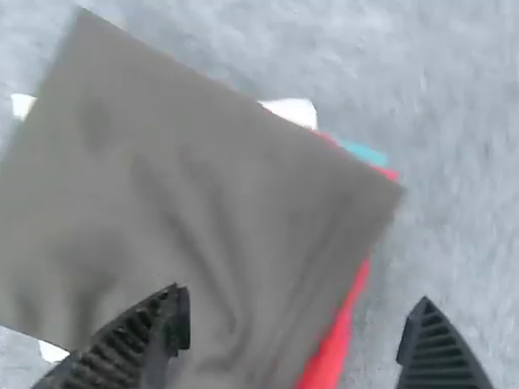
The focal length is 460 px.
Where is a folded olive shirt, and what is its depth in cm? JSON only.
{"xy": [163, 213], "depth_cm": 21.6}
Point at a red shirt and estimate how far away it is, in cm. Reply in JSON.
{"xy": [329, 366], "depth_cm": 22.5}
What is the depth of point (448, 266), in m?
0.312
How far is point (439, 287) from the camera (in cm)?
31.2
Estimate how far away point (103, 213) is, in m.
0.211
